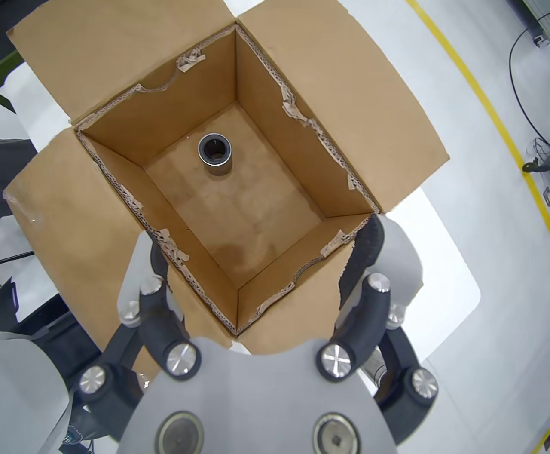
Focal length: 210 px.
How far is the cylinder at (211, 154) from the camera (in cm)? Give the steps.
True span: about 4.9 cm
Edges: (199, 155), (231, 153)
Apparent span = sqrt((231 - 199)^2 + (155 - 153)^2) = 32 px
Depth = focal length * true span / apparent span = 210 * 4.9 / 32 = 32.2 cm
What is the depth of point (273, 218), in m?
0.387
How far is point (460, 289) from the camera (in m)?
0.428
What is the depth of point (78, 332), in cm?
56.4
